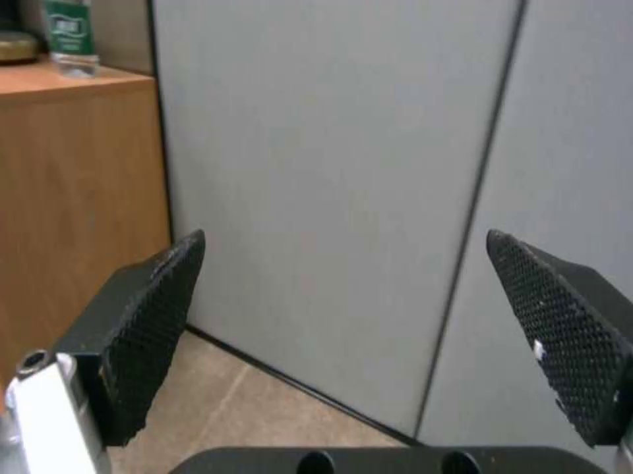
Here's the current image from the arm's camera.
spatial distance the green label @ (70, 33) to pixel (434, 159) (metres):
0.565
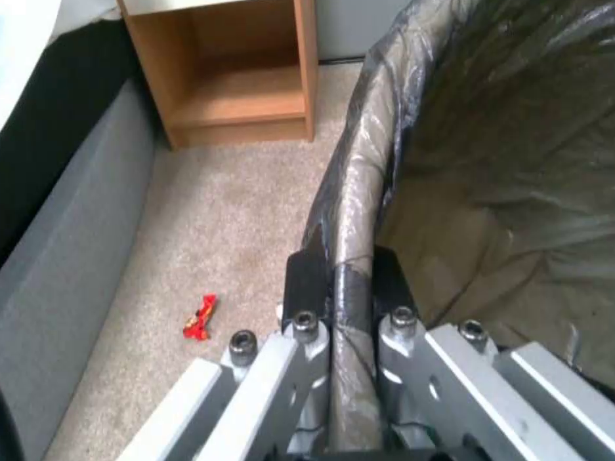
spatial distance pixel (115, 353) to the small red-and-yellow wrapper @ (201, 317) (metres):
0.170
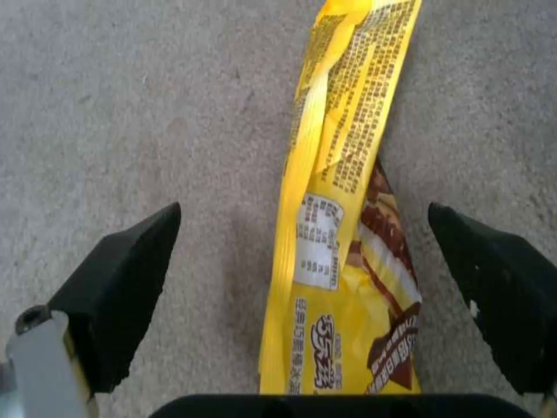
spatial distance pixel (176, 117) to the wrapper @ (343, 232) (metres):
0.118
